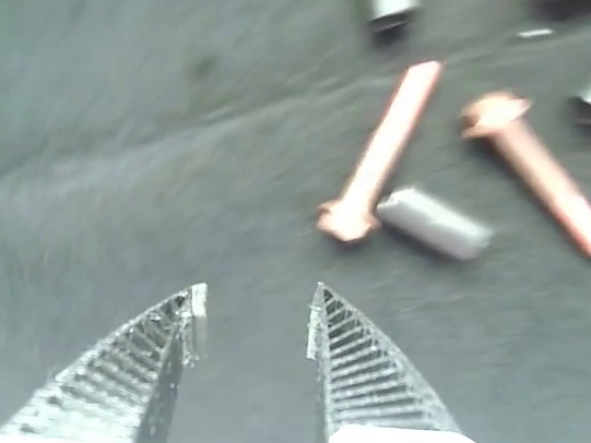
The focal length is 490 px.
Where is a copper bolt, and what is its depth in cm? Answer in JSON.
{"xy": [346, 218], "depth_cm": 17.7}
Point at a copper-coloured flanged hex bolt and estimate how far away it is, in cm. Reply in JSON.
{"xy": [493, 117], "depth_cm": 18.3}
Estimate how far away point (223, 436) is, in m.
0.189
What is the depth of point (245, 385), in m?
0.188
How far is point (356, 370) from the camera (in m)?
0.093
